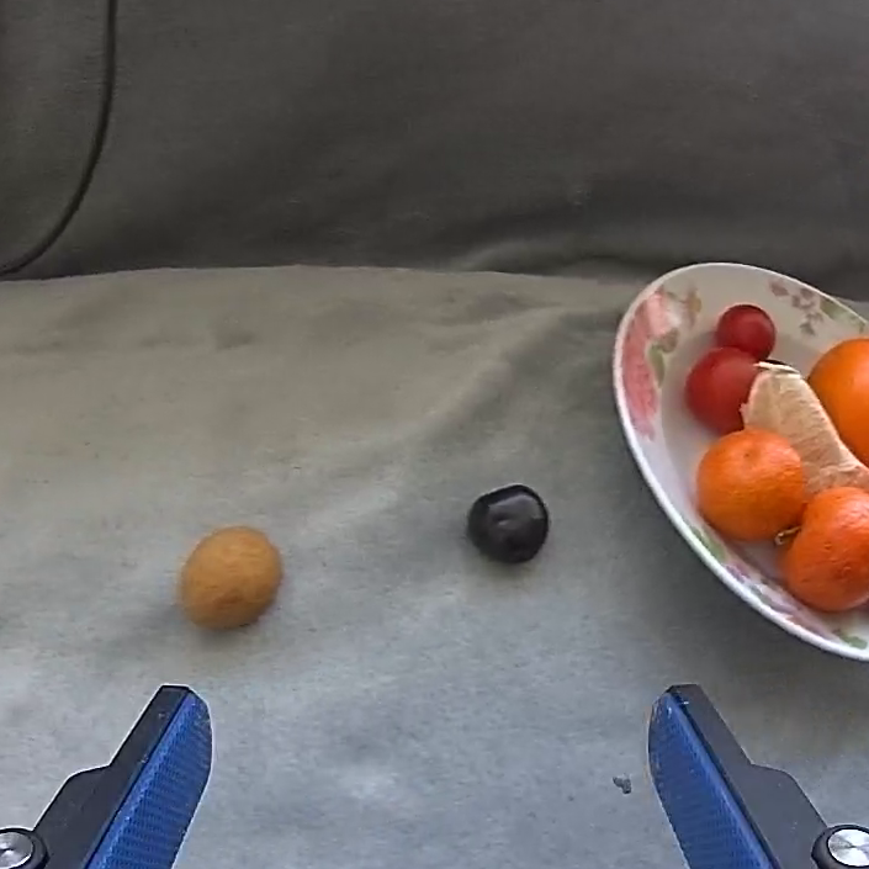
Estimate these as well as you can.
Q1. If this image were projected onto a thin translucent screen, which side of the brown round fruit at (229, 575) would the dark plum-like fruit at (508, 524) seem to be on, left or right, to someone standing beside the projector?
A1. Right.

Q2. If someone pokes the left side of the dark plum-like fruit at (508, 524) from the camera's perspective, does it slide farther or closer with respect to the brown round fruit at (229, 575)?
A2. Farther.

